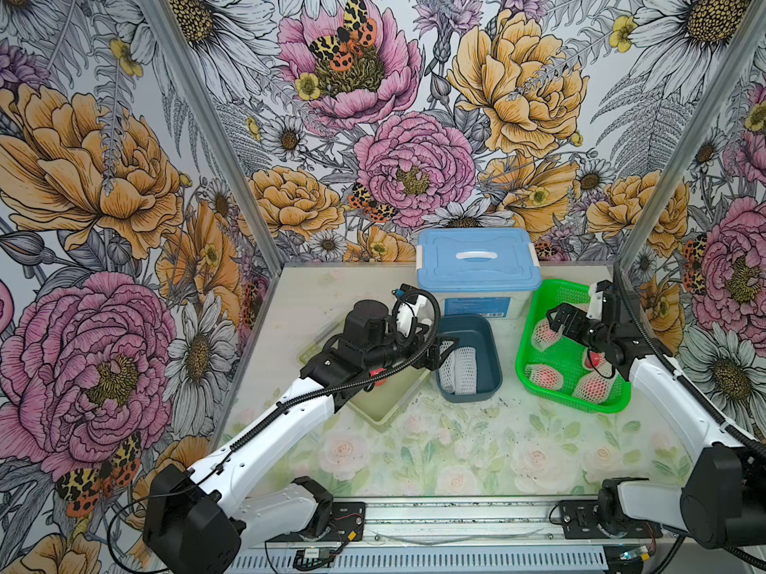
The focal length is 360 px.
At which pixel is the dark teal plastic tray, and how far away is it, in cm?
(475, 332), 104.6 cm
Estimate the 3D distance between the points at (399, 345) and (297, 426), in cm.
21.7
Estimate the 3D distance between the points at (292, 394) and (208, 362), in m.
0.54
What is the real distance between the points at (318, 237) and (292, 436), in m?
0.83
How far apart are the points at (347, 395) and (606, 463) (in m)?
0.64
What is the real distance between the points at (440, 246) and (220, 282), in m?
0.59
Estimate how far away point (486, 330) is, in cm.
100.9
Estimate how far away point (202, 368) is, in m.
0.88
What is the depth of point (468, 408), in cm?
91.6
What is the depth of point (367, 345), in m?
0.59
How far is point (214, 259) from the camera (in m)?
0.93
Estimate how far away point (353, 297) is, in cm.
115.0
